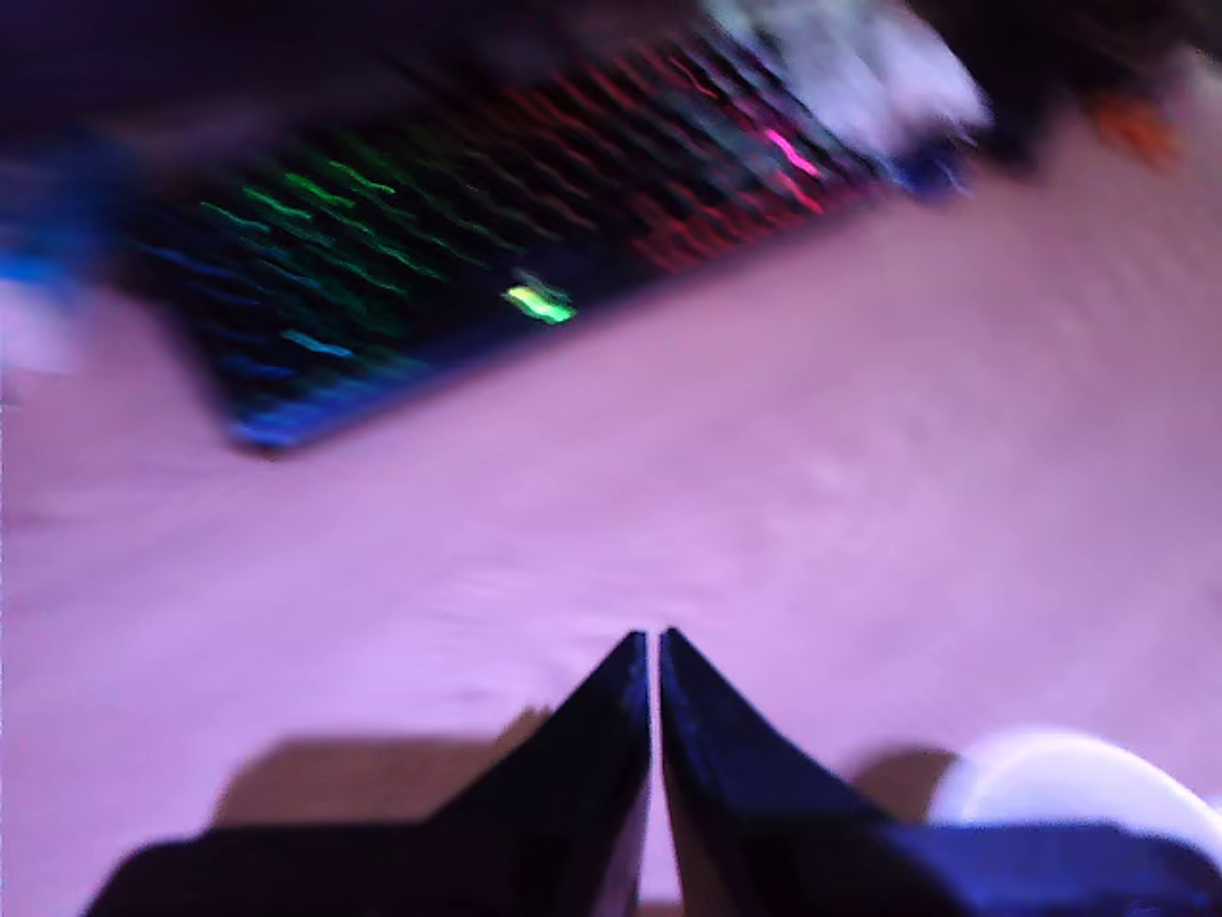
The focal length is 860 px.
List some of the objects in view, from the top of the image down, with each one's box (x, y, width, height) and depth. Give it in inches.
white crumpled plastic: [706, 0, 285, 159], 20.0 in
black backlit keyboard: [130, 34, 746, 413], 14.0 in
small orange object: [1088, 96, 90, 72], 22.5 in
white round bowl: [928, 728, 294, 143], 8.7 in

